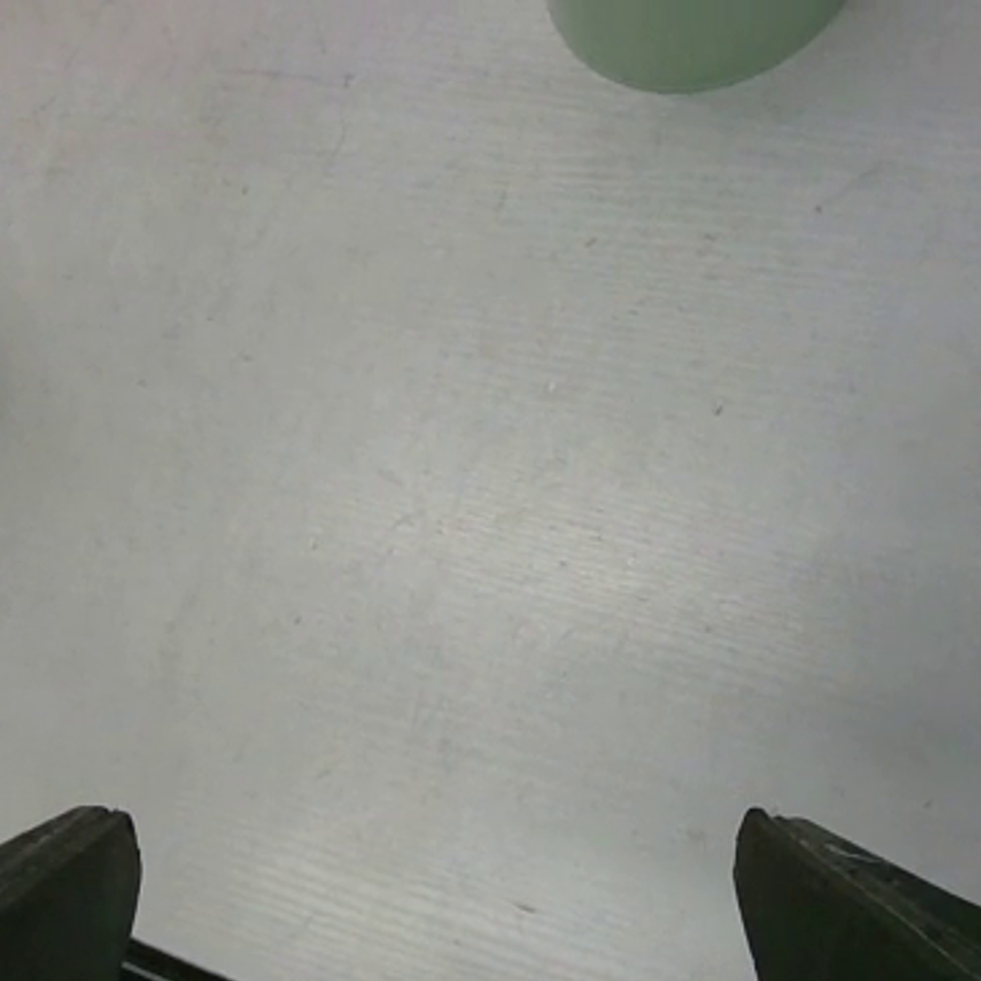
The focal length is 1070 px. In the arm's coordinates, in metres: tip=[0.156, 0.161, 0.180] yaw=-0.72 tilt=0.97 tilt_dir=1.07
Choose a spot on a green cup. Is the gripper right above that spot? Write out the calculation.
Green cup: pixel (672, 47)
Spot straight below the gripper: (607, 746)
Error right in the picture ≈ 0.023 m
Error up in the picture ≈ 0.215 m
Picture right, in the arm's axes = (cos(yaw), sin(yaw)) = (cos(-0.72), sin(-0.72)) = (0.752, -0.659)
Picture up, in the arm's axes = (-sin(yaw), cos(yaw)) = (0.659, 0.752)
Move = error right * picture right + error up * picture up = 0.023 * (0.752, -0.659) + 0.215 * (0.659, 0.752) = (0.159, 0.147) m
New position = tip + move = (0.156, 0.161) + (0.159, 0.147) = (0.315, 0.308) m
Distance to move = sqrt(0.159^2 + 0.147^2) = 0.217 m
Lined up (within 0.02 m)? 0.217 >= 0.02, so no
